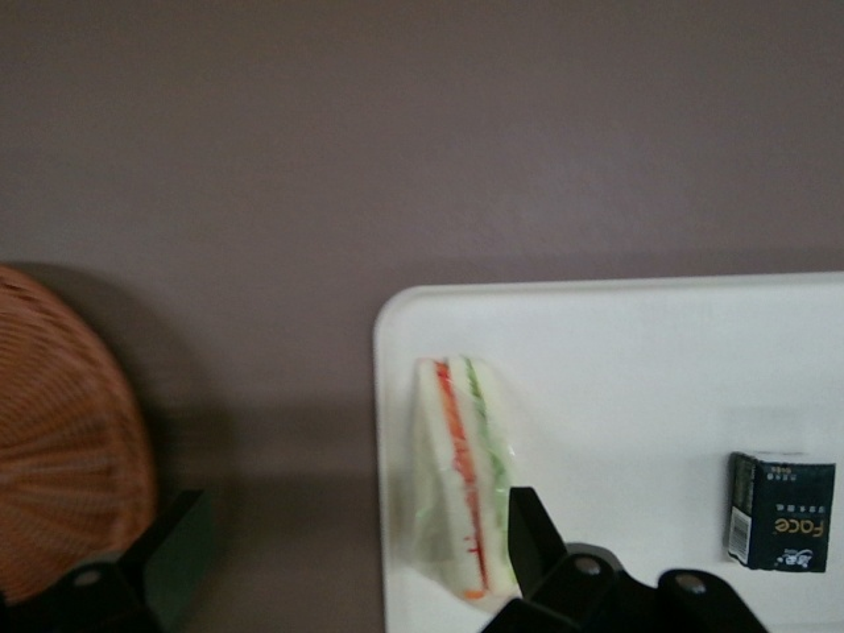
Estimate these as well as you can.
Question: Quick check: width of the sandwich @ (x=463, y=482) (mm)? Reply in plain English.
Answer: To fit around the sandwich @ (x=463, y=482), the fingers should spread 66 millimeters.

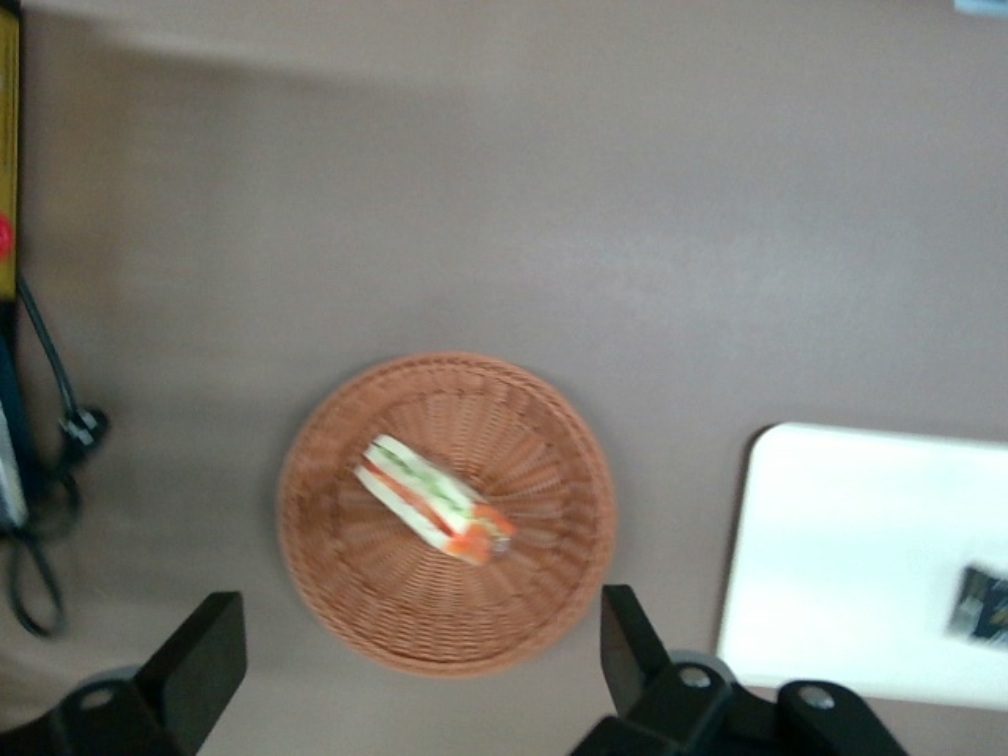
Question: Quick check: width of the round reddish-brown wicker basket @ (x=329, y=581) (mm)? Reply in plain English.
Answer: To fit around the round reddish-brown wicker basket @ (x=329, y=581), the fingers should spread 294 millimeters.

